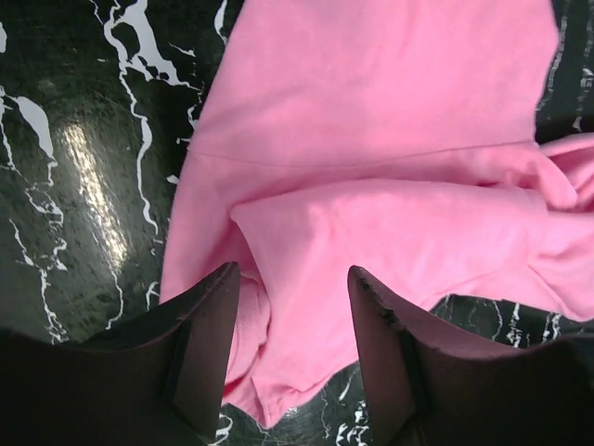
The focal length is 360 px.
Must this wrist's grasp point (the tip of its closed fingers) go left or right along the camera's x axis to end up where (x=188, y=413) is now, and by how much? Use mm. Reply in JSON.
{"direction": "left", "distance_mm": 23}

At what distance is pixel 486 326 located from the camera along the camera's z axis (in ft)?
1.07

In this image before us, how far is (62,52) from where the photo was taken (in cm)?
15.0

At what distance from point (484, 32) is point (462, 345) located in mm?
204

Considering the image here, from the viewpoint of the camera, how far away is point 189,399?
83 millimetres

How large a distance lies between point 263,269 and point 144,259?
0.07m

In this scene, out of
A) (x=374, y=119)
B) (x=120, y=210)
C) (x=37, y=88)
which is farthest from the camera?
(x=374, y=119)

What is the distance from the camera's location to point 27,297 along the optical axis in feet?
0.61

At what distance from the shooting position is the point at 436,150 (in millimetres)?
222

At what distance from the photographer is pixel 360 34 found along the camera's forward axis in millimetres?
185

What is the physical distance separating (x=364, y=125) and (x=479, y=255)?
109 millimetres

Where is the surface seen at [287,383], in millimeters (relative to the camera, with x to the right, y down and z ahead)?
(-8, 110, 252)

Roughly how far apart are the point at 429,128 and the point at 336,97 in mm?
64

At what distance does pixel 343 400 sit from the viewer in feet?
0.99

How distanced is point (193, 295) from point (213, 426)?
0.04 metres

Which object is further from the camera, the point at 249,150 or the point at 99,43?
the point at 249,150

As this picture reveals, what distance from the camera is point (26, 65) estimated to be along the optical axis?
148 mm

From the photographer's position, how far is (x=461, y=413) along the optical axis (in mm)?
56

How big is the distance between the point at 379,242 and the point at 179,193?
0.11 metres

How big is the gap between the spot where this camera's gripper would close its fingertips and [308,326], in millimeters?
79

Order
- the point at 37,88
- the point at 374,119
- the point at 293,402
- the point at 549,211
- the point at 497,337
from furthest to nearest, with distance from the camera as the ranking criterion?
the point at 497,337 → the point at 293,402 → the point at 549,211 → the point at 374,119 → the point at 37,88

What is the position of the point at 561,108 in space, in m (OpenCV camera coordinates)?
(0.184, -0.083, 0.251)

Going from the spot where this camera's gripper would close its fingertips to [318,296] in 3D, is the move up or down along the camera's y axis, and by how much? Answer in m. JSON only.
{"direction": "down", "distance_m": 0.020}

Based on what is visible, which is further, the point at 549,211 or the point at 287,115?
the point at 549,211

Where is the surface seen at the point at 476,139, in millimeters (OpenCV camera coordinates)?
(111, -54, 225)

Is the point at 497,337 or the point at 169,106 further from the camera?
the point at 497,337

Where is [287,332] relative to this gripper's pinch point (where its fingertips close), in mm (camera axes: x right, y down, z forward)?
(-4, 40, 54)
